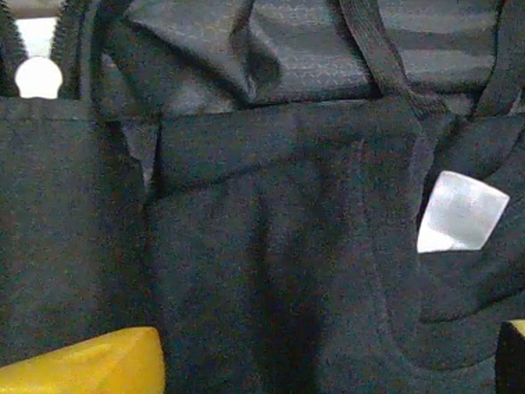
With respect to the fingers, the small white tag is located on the right.
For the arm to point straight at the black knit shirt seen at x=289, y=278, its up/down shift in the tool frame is 56 mm down.
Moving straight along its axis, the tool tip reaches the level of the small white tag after 135 mm.
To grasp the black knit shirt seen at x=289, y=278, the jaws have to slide left.
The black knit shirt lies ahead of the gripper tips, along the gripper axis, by 89 mm.
